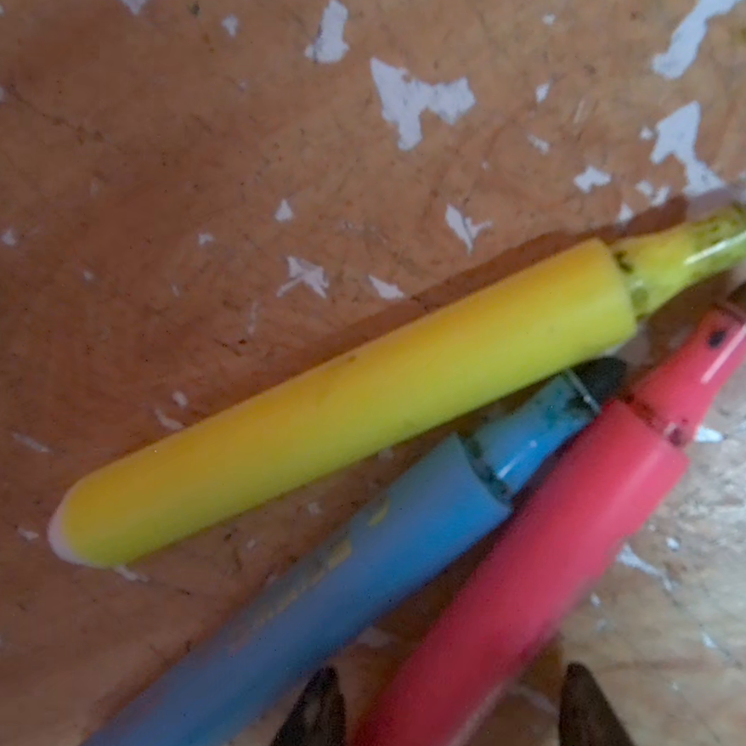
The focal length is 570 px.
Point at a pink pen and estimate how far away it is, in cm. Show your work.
Pixel: (564, 517)
Opposite edges: (494, 545), (571, 607)
Apparent size = √((571 − 494)² + (607 − 545)²) = 99 px
Actual size ≈ 1.4 cm
Distance = focal length × actual size / apparent size = 570 × 1.4 / 99 = 8.1 cm
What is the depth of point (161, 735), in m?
0.098
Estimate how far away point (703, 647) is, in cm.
9.7
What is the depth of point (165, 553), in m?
0.106
